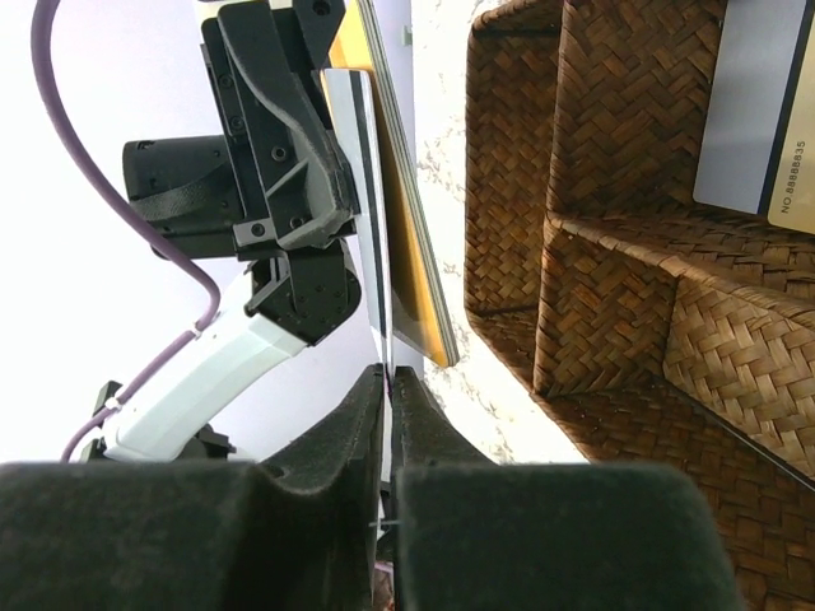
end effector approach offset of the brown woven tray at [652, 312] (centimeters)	8.4
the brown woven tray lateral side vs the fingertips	right
